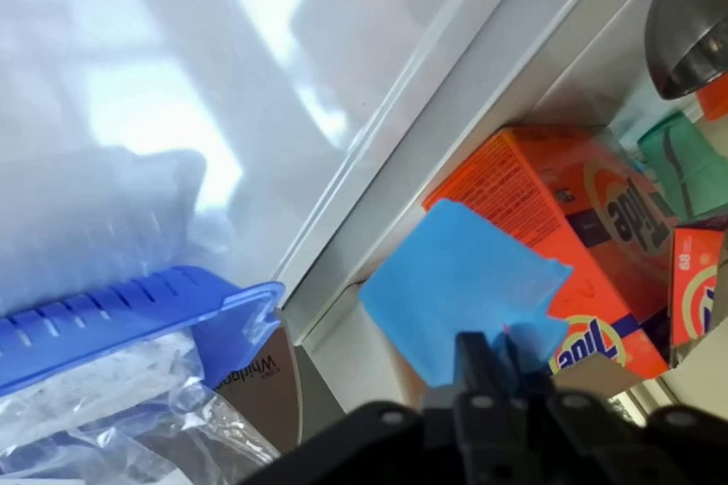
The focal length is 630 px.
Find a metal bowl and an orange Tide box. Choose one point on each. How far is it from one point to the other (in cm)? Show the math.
Metal bowl: pixel (685, 43), depth ≈ 38.1 cm
Orange Tide box: pixel (551, 181), depth ≈ 48.2 cm
Offset in the image plane ≈ 8.1 cm
Depth offset = 48.2 - 38.1 = 10.1 cm
Straight-line distance = sqrt(offset in the image plane^2 + depth offset^2) = sqrt(8.1^2 + 10.1^2) = 12.9 cm
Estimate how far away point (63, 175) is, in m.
0.252
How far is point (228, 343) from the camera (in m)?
0.431
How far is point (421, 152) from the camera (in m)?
0.478
